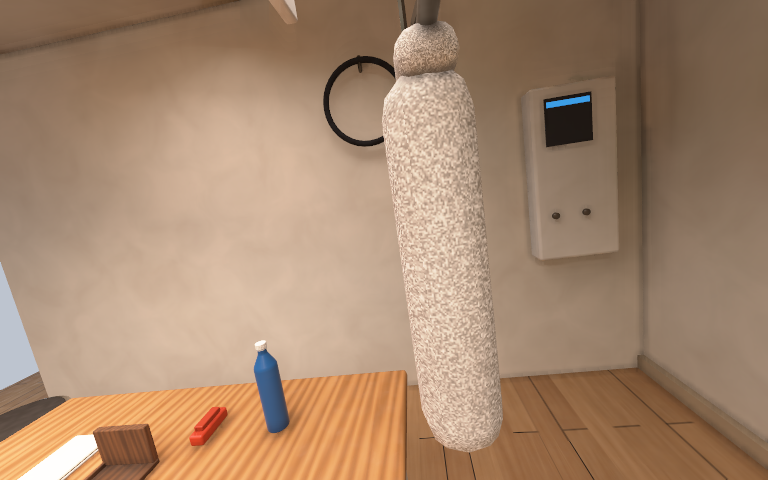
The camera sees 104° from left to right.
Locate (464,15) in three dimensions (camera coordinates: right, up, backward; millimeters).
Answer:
(471, 1313, -1780)

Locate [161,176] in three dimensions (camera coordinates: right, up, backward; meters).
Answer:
(-1.535, 0.438, -2.099)

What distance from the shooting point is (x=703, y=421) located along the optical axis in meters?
1.581

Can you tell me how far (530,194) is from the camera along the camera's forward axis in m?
1.876

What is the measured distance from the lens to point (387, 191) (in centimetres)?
199.0

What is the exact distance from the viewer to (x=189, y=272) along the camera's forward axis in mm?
2205

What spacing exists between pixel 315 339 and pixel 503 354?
1.335m

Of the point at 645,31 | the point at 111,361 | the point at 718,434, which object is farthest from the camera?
the point at 111,361

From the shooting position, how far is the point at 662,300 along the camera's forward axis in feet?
5.950

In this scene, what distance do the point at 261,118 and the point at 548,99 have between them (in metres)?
1.734

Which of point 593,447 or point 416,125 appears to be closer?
point 416,125

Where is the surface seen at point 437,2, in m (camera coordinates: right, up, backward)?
(0.060, 0.268, -0.343)

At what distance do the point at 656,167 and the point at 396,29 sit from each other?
67.11 inches

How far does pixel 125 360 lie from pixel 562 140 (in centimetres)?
344.8

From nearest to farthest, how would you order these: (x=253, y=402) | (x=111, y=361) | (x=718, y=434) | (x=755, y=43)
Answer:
(x=253, y=402)
(x=755, y=43)
(x=718, y=434)
(x=111, y=361)

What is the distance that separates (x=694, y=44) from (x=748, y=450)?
1.879 meters

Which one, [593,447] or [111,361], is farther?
[111,361]

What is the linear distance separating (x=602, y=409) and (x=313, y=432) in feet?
5.714

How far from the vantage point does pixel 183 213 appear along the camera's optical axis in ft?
6.994

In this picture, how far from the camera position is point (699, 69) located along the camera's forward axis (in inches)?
55.68

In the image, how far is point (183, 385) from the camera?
237.4 cm

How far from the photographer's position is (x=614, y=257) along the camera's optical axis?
6.374 ft
